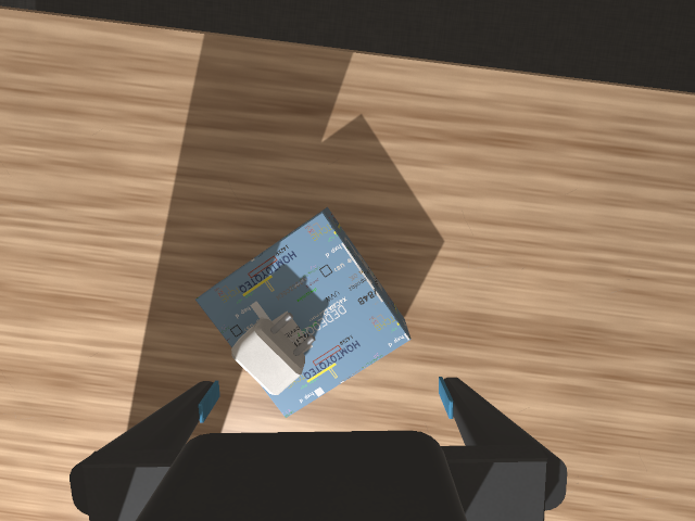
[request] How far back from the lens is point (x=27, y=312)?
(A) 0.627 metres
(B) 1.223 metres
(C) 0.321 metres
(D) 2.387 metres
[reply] (C) 0.321 metres
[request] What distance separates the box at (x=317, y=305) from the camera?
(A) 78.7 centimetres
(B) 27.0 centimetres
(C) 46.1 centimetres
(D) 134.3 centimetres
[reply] (B) 27.0 centimetres
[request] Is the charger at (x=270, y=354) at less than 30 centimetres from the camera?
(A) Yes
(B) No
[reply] (A) Yes
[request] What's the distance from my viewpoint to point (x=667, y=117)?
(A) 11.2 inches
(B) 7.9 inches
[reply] (A) 11.2 inches
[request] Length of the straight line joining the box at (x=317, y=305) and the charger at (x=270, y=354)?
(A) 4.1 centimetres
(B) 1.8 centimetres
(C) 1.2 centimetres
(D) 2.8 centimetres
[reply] (A) 4.1 centimetres
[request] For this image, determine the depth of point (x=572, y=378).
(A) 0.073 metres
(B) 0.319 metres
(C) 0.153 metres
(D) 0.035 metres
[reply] (B) 0.319 metres
